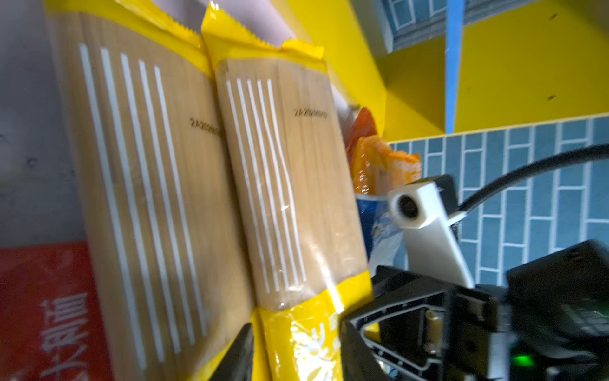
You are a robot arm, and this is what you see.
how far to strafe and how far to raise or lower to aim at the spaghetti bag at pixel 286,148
left: 4 mm; up: 61 mm

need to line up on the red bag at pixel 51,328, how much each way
left: 84 mm; up: 20 mm

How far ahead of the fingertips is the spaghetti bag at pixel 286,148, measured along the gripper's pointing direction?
about 61 mm

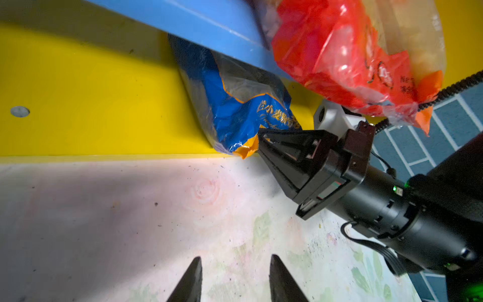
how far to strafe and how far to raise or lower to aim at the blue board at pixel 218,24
left: 6 mm; up: 107 mm

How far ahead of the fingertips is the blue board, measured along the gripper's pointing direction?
about 39 mm

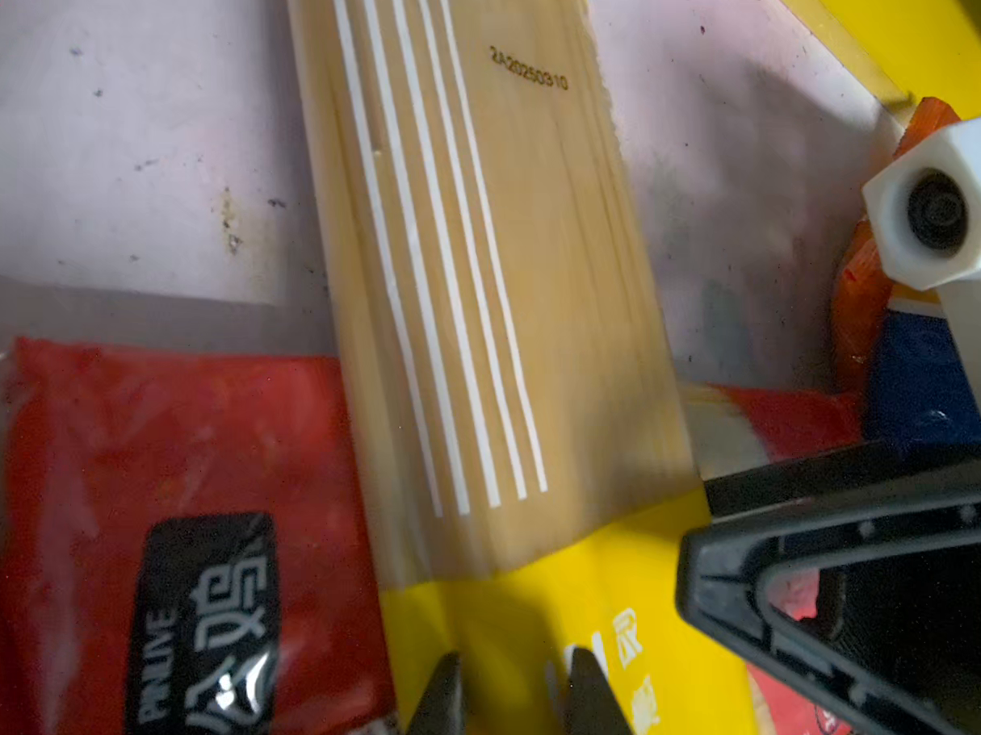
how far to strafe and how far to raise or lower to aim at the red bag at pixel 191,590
left: 52 mm; up: 17 mm

